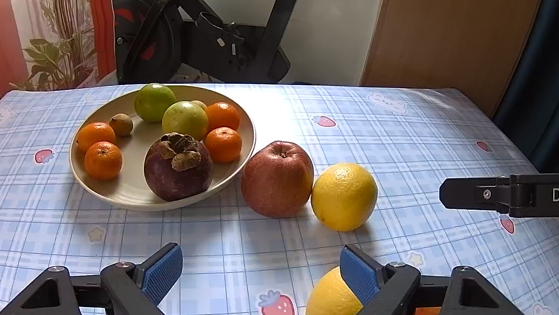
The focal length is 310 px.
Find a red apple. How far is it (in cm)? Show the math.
Location: (277, 181)
Opposite edges: (269, 217), (285, 141)
Apparent span = √((285 - 269)² + (217 - 141)²) = 78 px
Real span ≈ 6.4 cm
Depth = focal length · real span / apparent span = 310 · 6.4 / 78 = 25.4 cm
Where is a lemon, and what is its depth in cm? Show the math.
Location: (343, 200)
Opposite edges: (325, 225), (362, 167)
Apparent span = √((362 - 325)² + (225 - 167)²) = 69 px
Real span ≈ 5.6 cm
Depth = focal length · real span / apparent span = 310 · 5.6 / 69 = 25.2 cm
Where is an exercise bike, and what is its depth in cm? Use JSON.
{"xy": [154, 41], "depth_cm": 104.2}
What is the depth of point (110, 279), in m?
0.086
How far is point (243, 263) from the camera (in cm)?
23.5
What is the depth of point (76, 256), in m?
0.218
